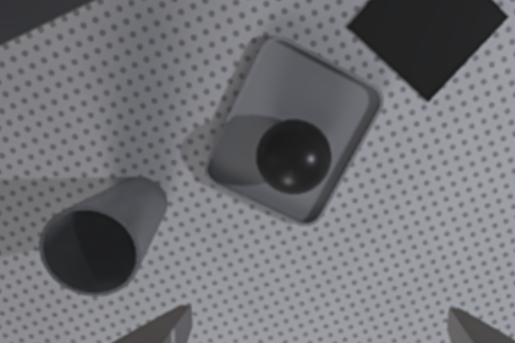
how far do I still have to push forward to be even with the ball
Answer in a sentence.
Depth-wise, along the approach, the ball lies in front of the fingers by 216 millimetres.
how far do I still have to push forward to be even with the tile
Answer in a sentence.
Depth-wise, along the approach, the tile lies in front of the fingers by 285 millimetres.
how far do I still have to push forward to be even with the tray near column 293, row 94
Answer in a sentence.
Depth-wise, along the approach, the tray lies in front of the fingers by 280 millimetres.
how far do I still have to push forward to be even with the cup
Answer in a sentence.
Depth-wise, along the approach, the cup lies in front of the fingers by 233 millimetres.
